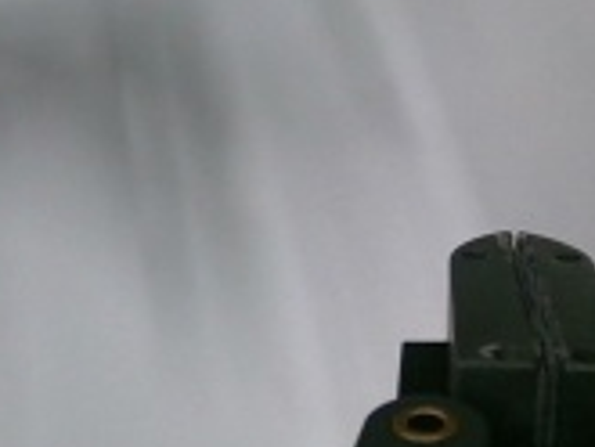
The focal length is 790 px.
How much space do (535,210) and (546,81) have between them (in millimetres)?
65

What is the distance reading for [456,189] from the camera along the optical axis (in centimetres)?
30.6

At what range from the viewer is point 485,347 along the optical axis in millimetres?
82

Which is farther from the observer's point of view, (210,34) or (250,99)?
(210,34)

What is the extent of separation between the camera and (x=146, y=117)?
0.362m

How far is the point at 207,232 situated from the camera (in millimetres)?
323

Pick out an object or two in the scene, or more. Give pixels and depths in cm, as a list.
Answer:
- table [218, 254]: 31.6 cm

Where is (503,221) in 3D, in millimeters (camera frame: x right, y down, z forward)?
(79, -1, 293)

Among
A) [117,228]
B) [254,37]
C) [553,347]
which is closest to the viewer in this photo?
[553,347]

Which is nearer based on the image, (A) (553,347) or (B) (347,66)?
(A) (553,347)

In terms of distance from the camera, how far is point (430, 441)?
7.0 centimetres

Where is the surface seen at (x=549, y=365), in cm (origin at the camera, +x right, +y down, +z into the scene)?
(2.6, 1.5, 7.8)

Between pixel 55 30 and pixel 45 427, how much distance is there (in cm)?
19.9

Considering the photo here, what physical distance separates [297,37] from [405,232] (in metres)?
0.118

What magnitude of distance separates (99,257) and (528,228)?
0.556 feet

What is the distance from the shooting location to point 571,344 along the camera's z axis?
0.081m

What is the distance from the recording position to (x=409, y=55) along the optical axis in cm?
34.7

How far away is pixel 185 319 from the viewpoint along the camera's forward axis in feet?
1.001
